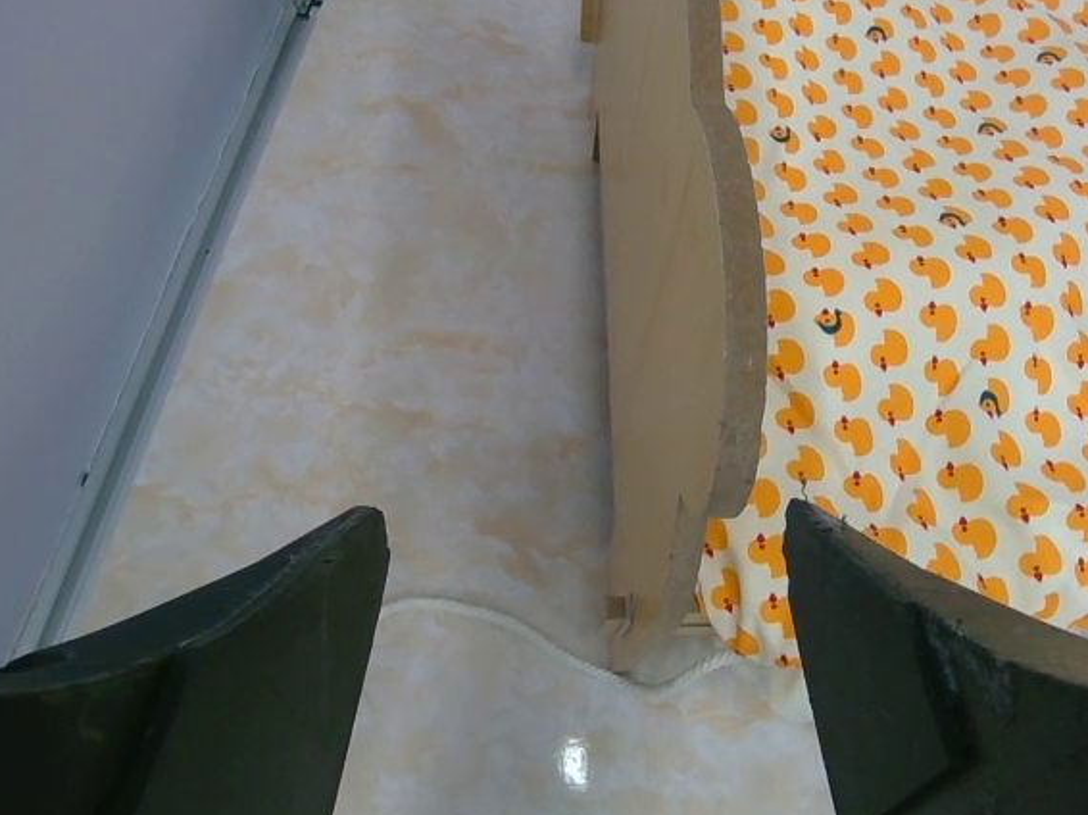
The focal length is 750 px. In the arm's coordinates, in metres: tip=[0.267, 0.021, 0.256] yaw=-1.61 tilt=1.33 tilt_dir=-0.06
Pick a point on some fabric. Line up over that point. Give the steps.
Fabric: pixel (962, 131)
Spot straight below the gripper: (554, 687)
Error right in the image ~ 0.189 m
Error up in the image ~ 0.238 m
Image right, in the arm's axes = (cos(yaw), sin(yaw)) = (cos(-1.61), sin(-1.61)) = (-0.039, -0.999)
Image up, in the arm's axes = (-sin(yaw), cos(yaw)) = (0.999, -0.039)
Move = error right * image right + error up * image up = 0.189 * (-0.039, -0.999) + 0.238 * (0.999, -0.039) = (0.230, -0.198) m
Target = tip + move = (0.267, 0.021) + (0.230, -0.198) = (0.497, -0.177) m
Distance to move = sqrt(0.230**2 + (-0.198)**2) = 0.303 m
Already lined up (within 0.02 m)? 0.303 >= 0.02, so no
